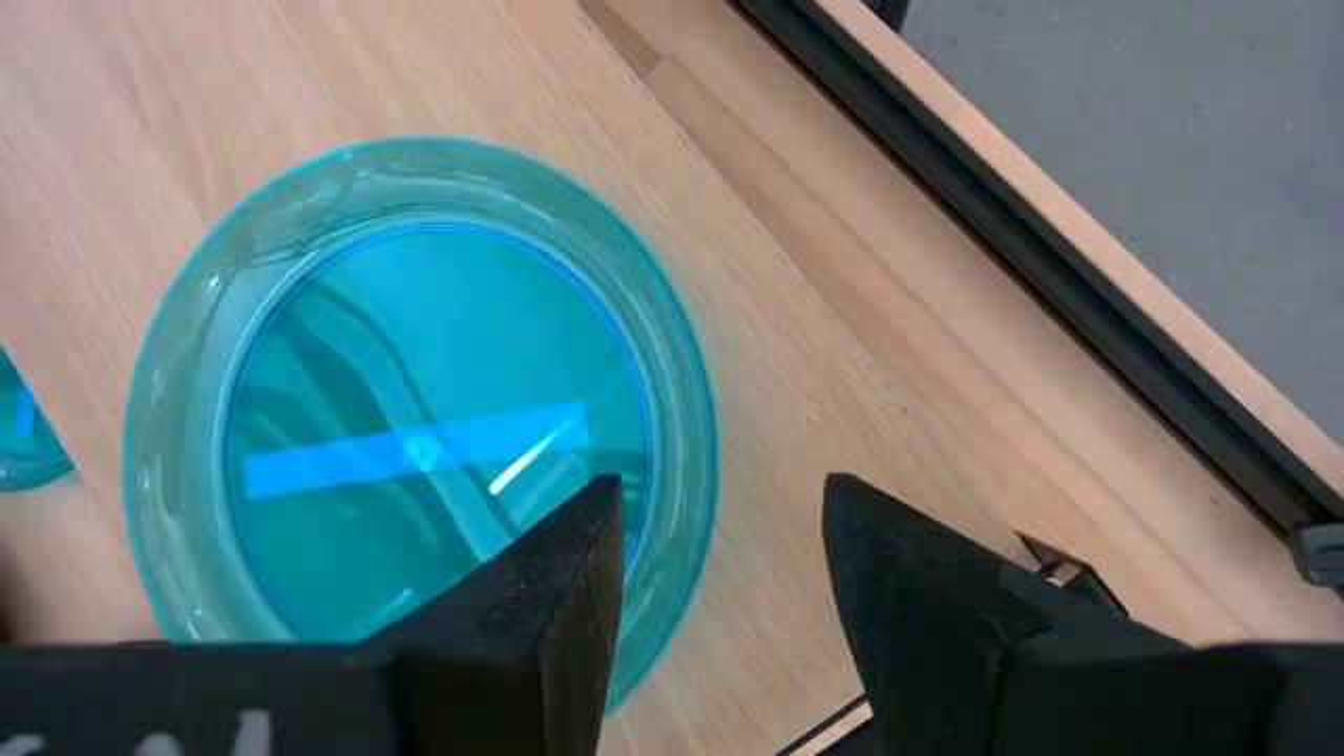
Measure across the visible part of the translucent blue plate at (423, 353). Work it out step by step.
True span ≈ 15.3 cm
Opposite edges: (140, 362), (715, 449)
Apparent span = sqrt((715 - 140)^2 + (449 - 362)^2) = 582 px
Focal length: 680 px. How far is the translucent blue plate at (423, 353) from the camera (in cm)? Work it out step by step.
Depth = focal length * true span / apparent span = 680 * 15.3 / 582 = 17.9 cm
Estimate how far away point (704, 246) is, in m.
0.171
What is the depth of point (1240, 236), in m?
1.036
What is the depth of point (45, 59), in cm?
20.8
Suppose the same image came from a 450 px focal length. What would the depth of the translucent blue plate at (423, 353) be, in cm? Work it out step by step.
Depth = focal length * true span / apparent span = 450 * 15.3 / 582 = 11.8 cm
